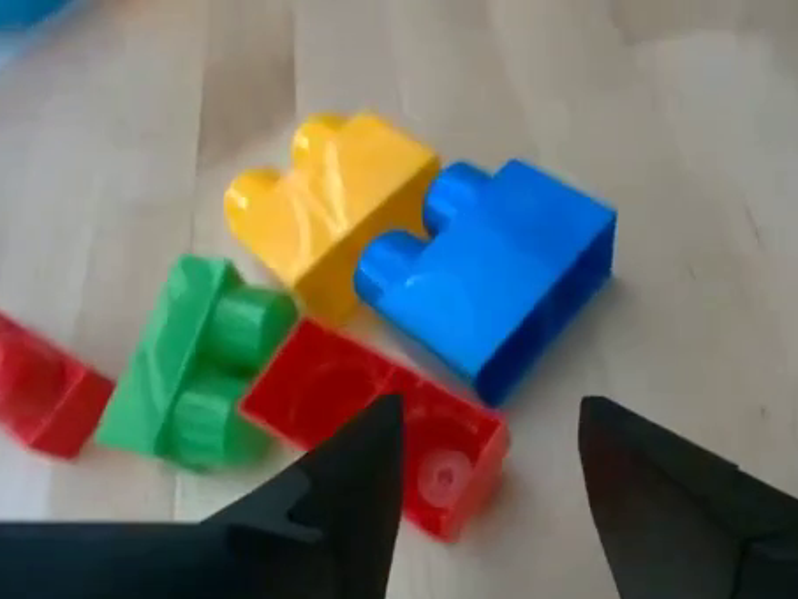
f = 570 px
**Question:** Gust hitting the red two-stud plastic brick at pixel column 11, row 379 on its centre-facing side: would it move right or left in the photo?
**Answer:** Left.

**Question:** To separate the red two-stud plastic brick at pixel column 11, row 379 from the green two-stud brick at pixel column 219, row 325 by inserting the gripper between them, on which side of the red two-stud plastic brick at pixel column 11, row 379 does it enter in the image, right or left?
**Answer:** Right.

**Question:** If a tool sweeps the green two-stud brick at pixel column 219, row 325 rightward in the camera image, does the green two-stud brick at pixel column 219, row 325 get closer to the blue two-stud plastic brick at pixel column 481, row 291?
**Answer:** Yes.

